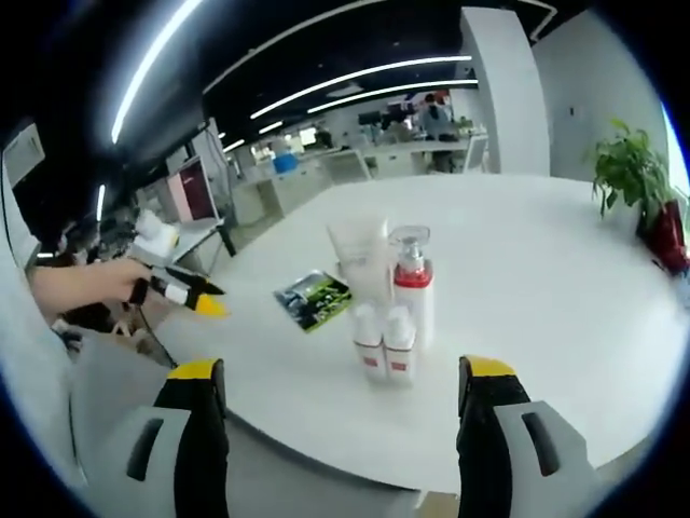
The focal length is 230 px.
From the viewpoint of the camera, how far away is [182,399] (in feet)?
0.198

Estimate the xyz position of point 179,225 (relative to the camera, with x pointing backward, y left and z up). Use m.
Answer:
(-0.838, 0.734, 0.161)

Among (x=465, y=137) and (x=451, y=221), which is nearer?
(x=451, y=221)

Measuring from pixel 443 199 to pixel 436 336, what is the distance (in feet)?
1.935

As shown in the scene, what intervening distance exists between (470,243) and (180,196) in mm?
1003

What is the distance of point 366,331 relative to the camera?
0.676 ft

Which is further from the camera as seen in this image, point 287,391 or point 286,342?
point 286,342

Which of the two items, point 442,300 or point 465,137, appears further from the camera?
point 465,137

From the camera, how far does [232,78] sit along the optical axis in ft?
8.574

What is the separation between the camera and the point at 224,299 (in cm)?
51.2

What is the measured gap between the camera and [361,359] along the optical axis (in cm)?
23.2

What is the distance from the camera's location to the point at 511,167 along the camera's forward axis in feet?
6.493

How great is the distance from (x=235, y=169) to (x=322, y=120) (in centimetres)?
205.8

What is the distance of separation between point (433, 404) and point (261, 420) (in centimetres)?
21.4

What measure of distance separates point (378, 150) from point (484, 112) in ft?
5.139

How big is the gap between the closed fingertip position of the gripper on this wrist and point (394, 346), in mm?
85

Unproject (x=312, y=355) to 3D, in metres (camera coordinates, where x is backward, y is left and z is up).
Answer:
(-0.314, 0.043, -0.140)

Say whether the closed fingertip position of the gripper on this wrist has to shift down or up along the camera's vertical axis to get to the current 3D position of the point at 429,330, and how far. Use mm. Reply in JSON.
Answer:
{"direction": "down", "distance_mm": 27}

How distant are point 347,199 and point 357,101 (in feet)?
13.117

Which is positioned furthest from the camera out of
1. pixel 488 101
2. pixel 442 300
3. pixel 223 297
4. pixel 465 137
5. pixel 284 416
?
pixel 465 137

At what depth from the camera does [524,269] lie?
1.089ft

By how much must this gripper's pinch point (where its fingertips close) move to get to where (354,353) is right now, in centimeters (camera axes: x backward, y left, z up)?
(-17.3, -0.6, -7.4)

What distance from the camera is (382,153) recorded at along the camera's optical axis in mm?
2308

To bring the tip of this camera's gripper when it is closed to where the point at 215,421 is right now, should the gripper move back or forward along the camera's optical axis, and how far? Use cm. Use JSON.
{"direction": "back", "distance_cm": 7.1}

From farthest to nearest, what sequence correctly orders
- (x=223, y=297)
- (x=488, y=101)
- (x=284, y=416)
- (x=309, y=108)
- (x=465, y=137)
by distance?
(x=309, y=108)
(x=465, y=137)
(x=488, y=101)
(x=223, y=297)
(x=284, y=416)

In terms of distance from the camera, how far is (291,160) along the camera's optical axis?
2.984 m

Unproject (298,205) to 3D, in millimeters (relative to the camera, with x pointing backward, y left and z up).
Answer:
(-3009, 592, 748)
